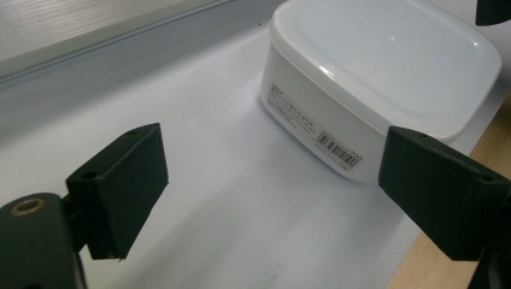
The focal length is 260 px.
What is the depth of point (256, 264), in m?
0.132
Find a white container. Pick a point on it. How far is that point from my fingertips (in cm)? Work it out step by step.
Where the fingertips would meet: pixel (279, 159), depth: about 11.2 cm
White container: pixel (379, 64), depth: about 14.1 cm
Ahead = object depth - fingertip depth = 14.1 - 11.2 = 2.9 cm
Right of the fingertips: about 5.7 cm
Down from the fingertips: about -5.0 cm
Straight-line distance = sqrt(ahead^2 + right^2 + down^2) = sqrt(2.9^2 + 5.7^2 + (-5.0)^2) = 8.1 cm
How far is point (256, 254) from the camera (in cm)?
13.5
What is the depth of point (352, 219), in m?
0.156
